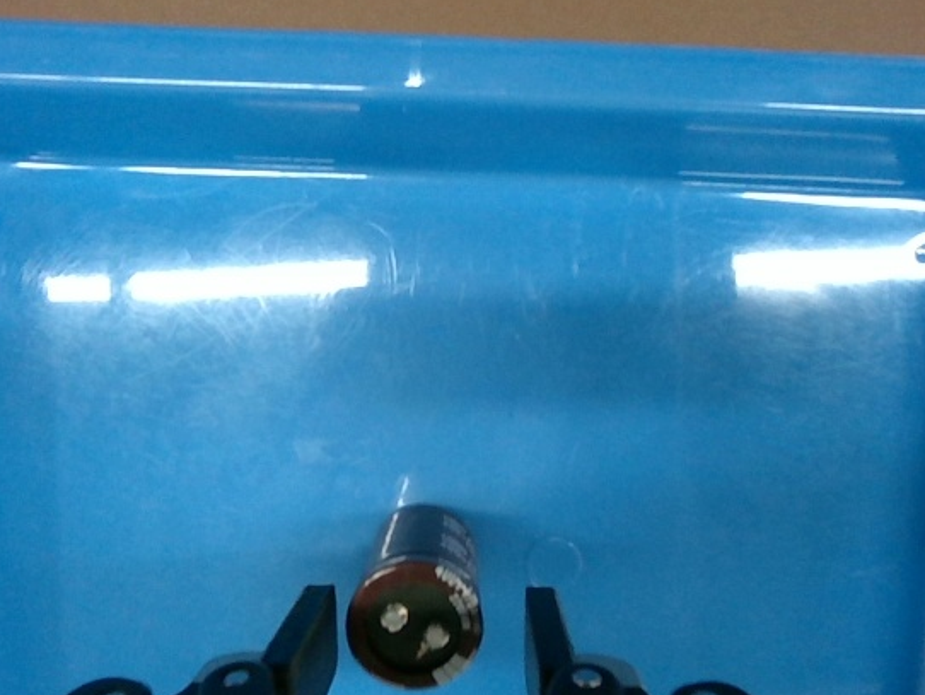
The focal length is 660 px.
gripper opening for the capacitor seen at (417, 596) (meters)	0.03
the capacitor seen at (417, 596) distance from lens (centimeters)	14
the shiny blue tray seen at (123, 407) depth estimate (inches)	7
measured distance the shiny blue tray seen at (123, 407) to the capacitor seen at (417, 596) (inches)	4
